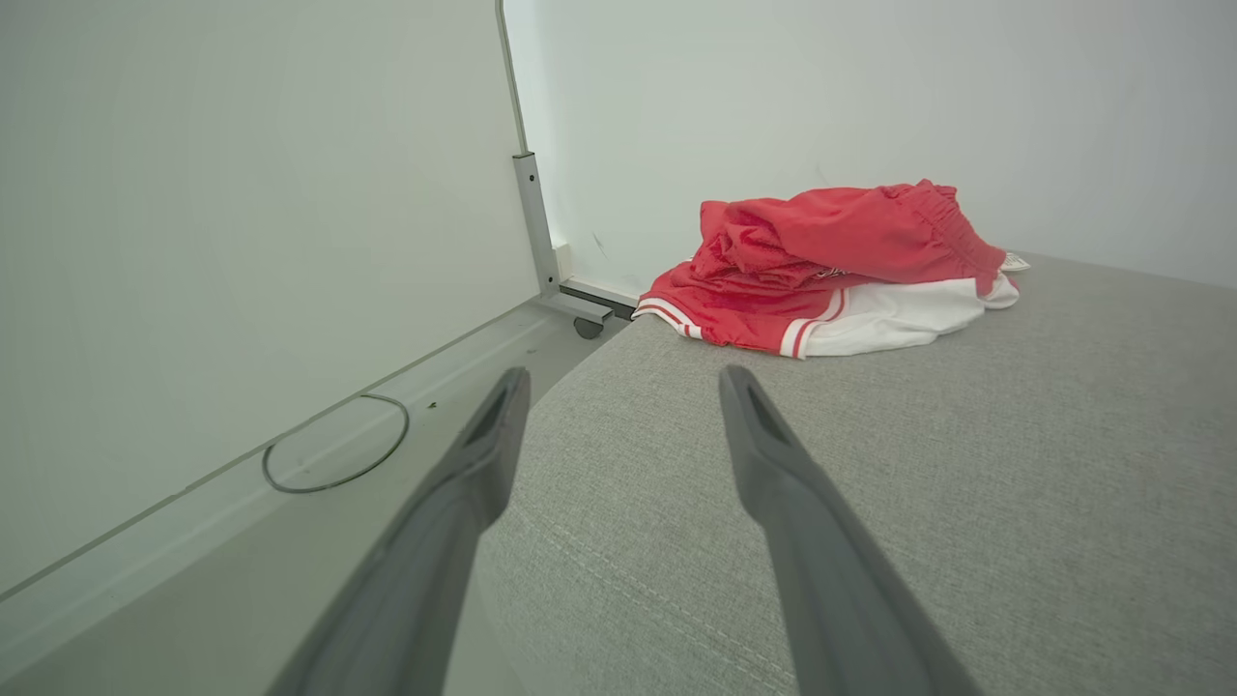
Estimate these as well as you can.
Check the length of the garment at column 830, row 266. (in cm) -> 28 cm
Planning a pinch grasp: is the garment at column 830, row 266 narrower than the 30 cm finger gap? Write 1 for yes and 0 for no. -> 1
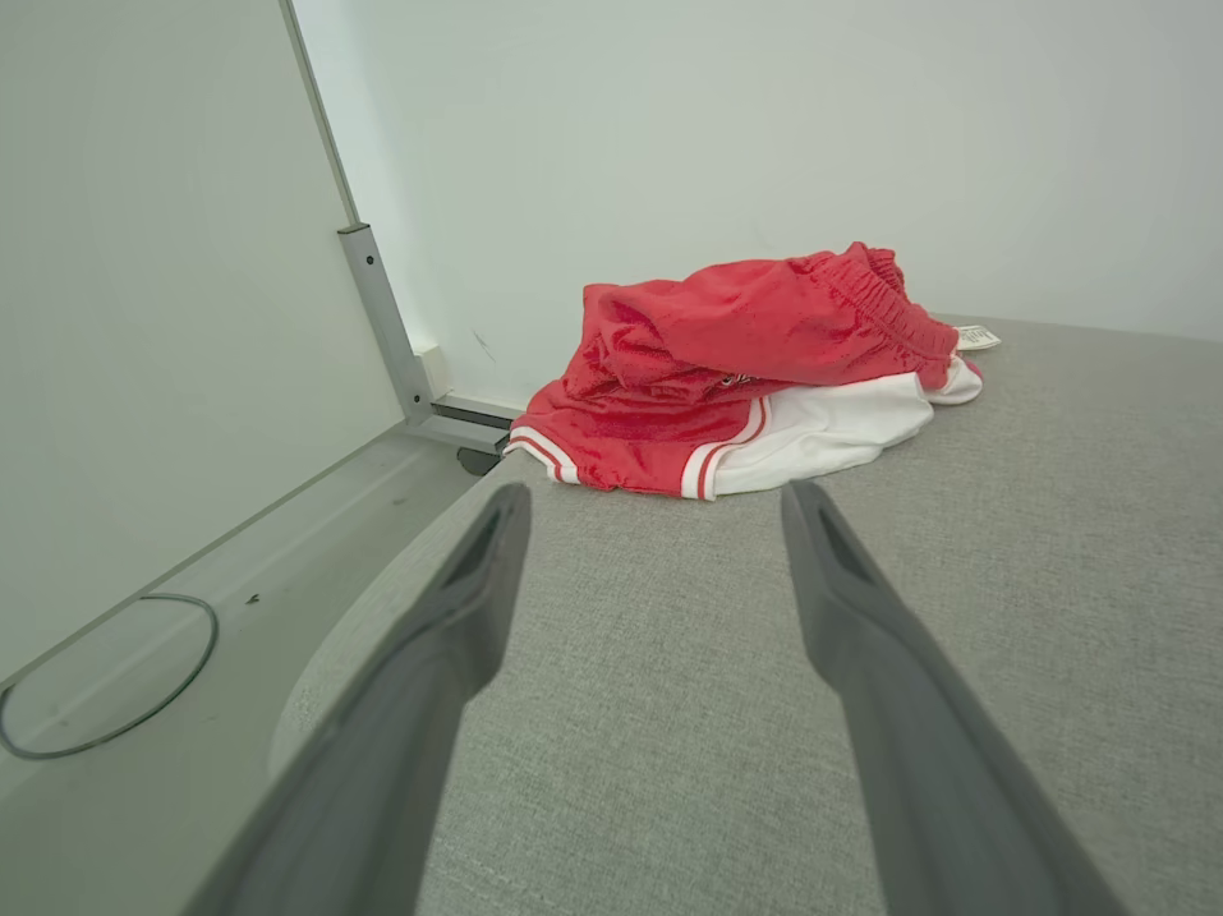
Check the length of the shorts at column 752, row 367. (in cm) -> 27 cm
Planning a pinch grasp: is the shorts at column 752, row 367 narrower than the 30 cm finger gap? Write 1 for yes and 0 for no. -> 1
